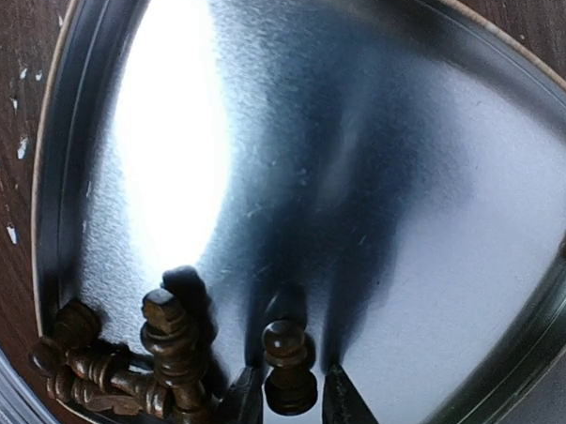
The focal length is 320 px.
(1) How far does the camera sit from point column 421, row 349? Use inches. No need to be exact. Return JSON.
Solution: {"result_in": 3}
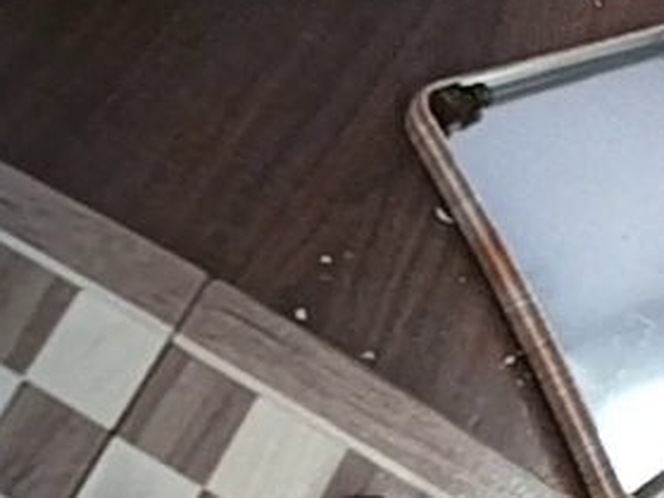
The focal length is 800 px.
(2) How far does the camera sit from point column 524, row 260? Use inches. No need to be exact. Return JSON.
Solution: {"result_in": 11}
